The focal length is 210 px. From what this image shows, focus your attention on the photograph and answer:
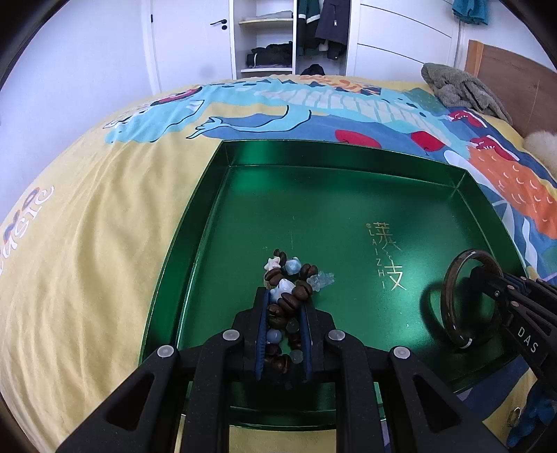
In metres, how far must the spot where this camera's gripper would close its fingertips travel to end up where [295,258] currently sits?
0.024

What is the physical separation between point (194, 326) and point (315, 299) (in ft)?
0.259

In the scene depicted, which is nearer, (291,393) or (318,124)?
(291,393)

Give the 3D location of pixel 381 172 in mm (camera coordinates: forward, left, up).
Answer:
(213, -109, 72)

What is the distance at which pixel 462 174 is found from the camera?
19.4cm

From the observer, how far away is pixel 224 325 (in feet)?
0.395

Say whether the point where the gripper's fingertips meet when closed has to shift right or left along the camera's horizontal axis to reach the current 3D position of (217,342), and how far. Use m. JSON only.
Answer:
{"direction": "left", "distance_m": 0.023}

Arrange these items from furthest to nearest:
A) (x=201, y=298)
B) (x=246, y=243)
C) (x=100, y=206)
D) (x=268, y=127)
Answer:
(x=268, y=127) > (x=100, y=206) > (x=246, y=243) > (x=201, y=298)

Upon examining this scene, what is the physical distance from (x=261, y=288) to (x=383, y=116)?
0.404m

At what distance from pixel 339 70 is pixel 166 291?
167.5 cm

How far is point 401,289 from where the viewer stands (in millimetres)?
134

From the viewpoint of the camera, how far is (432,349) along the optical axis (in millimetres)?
104

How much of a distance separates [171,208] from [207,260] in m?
0.075

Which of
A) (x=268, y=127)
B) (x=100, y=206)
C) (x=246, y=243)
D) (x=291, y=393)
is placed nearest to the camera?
(x=291, y=393)

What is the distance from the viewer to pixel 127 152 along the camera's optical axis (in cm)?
26.0

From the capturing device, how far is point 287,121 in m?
0.303

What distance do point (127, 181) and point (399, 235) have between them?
1.009ft

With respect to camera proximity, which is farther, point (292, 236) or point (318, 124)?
point (318, 124)

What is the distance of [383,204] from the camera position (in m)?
0.186

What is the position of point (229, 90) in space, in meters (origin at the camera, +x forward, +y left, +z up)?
(0.492, 0.153, 0.419)

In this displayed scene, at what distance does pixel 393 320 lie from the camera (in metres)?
0.120

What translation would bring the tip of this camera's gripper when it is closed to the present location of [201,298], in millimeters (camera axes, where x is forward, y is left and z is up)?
(0, 54, -6)

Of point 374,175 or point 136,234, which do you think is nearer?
point 136,234

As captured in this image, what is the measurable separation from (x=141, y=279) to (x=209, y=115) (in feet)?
1.096

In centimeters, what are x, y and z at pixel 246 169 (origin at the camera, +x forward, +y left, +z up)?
(21.4, 3.8, 7.1)

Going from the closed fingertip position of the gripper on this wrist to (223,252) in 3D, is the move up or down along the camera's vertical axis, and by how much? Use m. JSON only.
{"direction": "up", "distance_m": 0.024}

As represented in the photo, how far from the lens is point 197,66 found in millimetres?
1405
